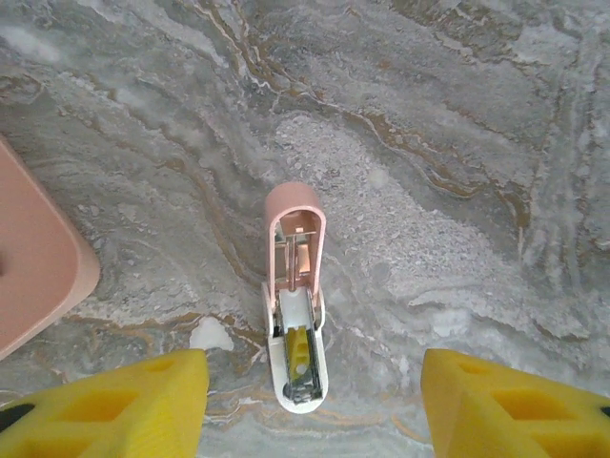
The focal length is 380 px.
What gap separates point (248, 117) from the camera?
0.690 feet

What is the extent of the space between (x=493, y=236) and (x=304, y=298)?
0.128 meters

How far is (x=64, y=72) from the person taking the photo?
19.5 cm

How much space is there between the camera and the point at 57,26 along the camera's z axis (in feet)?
0.651

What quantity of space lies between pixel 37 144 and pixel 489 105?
0.866 feet

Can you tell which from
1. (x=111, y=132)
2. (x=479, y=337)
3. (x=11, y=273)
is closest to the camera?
(x=11, y=273)

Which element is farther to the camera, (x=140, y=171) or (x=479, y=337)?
(x=479, y=337)

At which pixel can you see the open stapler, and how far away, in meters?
(296, 320), 0.177 meters

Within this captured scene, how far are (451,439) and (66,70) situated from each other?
235mm

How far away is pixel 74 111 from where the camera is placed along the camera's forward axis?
19.3 cm

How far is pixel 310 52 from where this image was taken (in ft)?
0.737

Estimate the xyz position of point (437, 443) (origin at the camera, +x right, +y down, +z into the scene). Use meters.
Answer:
(0.029, 0.048, 0.083)

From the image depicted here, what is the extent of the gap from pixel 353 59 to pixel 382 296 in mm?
144

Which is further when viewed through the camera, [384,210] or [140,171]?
[384,210]

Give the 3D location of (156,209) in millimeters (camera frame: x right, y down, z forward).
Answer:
(-79, -10, 193)

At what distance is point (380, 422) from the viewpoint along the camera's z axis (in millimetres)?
197

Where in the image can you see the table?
[457,143]

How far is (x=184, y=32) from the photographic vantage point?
0.693 feet

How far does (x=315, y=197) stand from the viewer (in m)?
0.146
